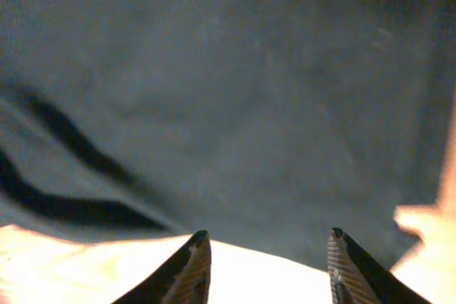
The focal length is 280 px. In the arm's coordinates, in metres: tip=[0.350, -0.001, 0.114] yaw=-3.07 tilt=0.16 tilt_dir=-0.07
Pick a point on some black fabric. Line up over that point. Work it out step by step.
Black fabric: pixel (237, 118)
Spot straight below the gripper: (295, 131)
Gap right in the image: about -0.047 m
Gap up in the image: about 0.007 m
Image right, in the arm's axes = (cos(yaw), sin(yaw)) = (cos(-3.07), sin(-3.07)) = (-0.997, -0.072)
Image up, in the arm's axes = (-sin(yaw), cos(yaw)) = (0.072, -0.997)
Move = gap right * image right + gap up * image up = -0.047 * (-0.997, -0.072) + 0.007 * (0.072, -0.997) = (0.047, -0.004) m
Goal = tip + move = (0.350, -0.001) + (0.047, -0.004) = (0.397, -0.005) m
Length of the move = sqrt(0.047^2 + (-0.004)^2) = 0.047 m
Lined up already (within 0.02 m)? 0.047 >= 0.02, so no
